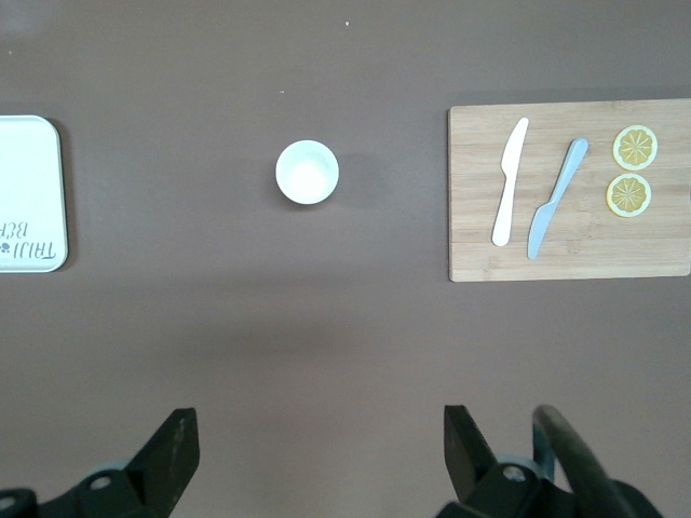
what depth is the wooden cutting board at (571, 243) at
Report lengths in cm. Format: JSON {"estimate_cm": 57.7}
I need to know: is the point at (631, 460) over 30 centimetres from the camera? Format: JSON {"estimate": true}
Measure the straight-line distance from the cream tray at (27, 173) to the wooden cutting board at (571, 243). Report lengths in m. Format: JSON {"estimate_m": 0.777}
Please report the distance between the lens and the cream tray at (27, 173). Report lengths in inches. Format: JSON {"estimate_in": 23.3}
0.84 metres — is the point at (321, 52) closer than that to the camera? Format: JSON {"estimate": true}
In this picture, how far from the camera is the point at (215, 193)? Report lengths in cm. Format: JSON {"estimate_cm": 59.4}
